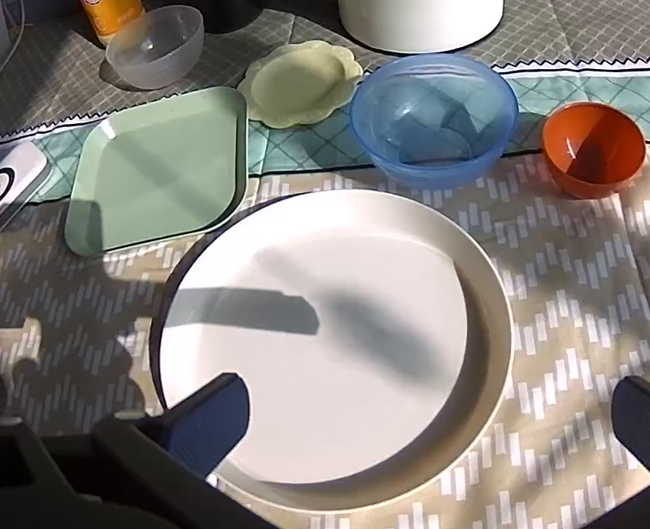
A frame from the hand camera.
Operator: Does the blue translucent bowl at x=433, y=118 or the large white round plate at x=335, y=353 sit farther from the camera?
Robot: the blue translucent bowl
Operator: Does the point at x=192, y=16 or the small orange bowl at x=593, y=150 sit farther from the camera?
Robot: the point at x=192, y=16
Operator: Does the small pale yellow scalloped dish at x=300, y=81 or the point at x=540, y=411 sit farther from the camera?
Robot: the small pale yellow scalloped dish at x=300, y=81
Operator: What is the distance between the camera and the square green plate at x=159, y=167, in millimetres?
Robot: roughly 411mm
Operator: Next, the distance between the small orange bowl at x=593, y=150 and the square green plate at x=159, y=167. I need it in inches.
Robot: roughly 12.2in
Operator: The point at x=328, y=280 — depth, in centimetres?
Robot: roughly 33.3cm
